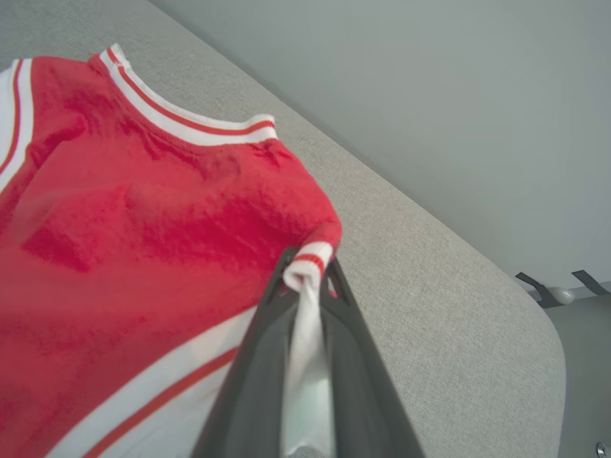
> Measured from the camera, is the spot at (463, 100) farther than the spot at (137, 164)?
yes
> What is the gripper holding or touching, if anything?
Red and white fabric
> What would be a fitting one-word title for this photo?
Laundry
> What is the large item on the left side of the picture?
A red and white garment
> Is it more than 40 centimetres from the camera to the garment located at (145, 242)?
no
